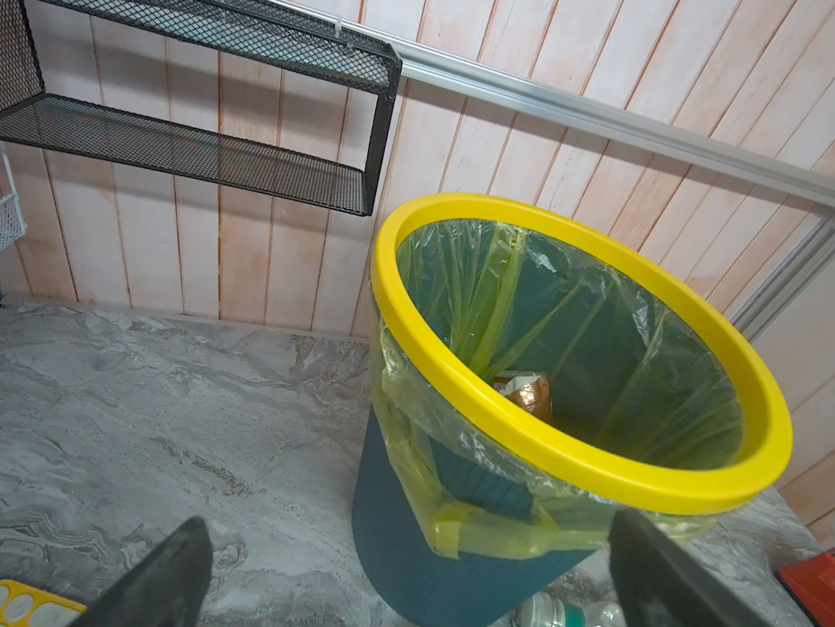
The gripper's remaining advance to be level with the yellow calculator is 115 mm.
In the photo, the bottle is found to the right of the gripper.
In the end effector frame, the vertical misalignment between the approach axis and the yellow calculator is 243 mm down.
